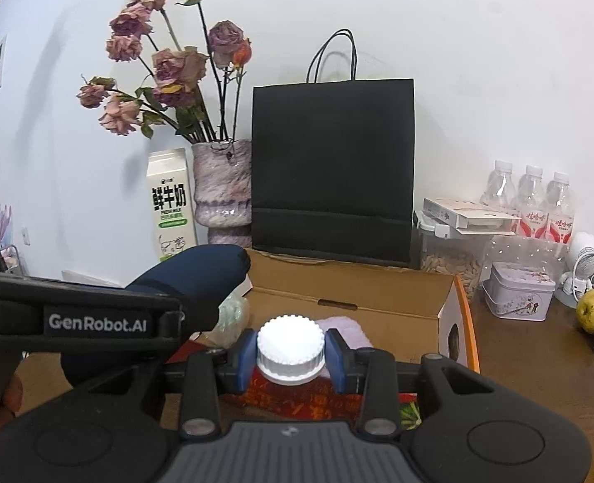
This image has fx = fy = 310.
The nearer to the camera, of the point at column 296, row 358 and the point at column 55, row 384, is the point at column 296, row 358.
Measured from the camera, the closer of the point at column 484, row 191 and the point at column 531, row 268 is the point at column 531, row 268.
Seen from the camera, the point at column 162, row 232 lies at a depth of 50.3cm.
